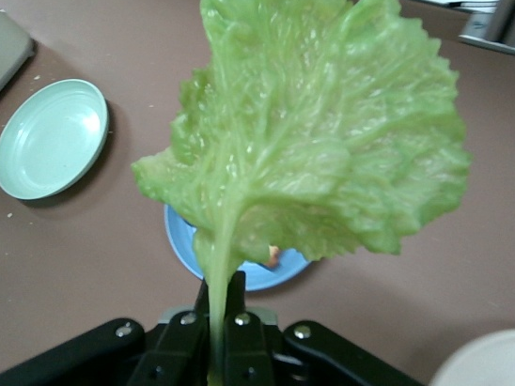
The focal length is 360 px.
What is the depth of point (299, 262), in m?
0.36
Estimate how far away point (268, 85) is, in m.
0.12
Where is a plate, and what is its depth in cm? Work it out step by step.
Position in the image: (51, 142)
Edges: (3, 189), (100, 92)
Size in the image = √((100 - 3)² + (189 - 92)²) = 137 px
True size ≈ 19.4 cm
Distance from the camera = focal length · true size / size in the image = 360 · 19.4 / 137 = 51.0 cm
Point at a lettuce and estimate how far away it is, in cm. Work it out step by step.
Position in the image: (318, 131)
Edges: (156, 199), (427, 35)
Size in the image = √((427 - 156)² + (199 - 35)²) = 317 px
True size ≈ 10.9 cm
Distance from the camera = focal length · true size / size in the image = 360 · 10.9 / 317 = 12.4 cm
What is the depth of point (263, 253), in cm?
13.3
